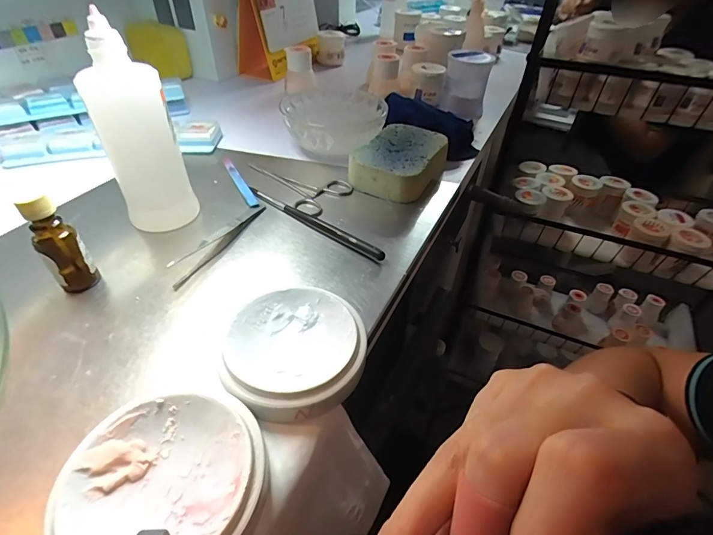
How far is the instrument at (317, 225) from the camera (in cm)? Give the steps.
Edges: (250, 189), (384, 258)
Actual span: about 13.9 cm
Apparent span = sqrt((384 - 250)^2 + (258 - 189)^2) = 151 px
Focal length: about 390 px
Depth = focal length * actual span / apparent span = 390 * 13.9 / 151 = 35.9 cm
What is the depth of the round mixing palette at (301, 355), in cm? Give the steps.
Edges: (221, 355), (366, 355)
Actual span: about 9.1 cm
Apparent span = 366 - 221 = 145 px
Depth = focal length * actual span / apparent span = 390 * 9.1 / 145 = 24.5 cm
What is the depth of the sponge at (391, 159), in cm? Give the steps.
Edges: (348, 162), (446, 162)
Actual span: about 10.6 cm
Apparent span = 446 - 348 = 98 px
Depth = focal length * actual span / apparent span = 390 * 10.6 / 98 = 42.2 cm
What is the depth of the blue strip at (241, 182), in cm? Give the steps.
Edges: (224, 158), (255, 207)
Actual span: about 6.1 cm
Apparent span = sqrt((255 - 224)^2 + (207 - 158)^2) = 58 px
Depth = focal length * actual span / apparent span = 390 * 6.1 / 58 = 41.0 cm
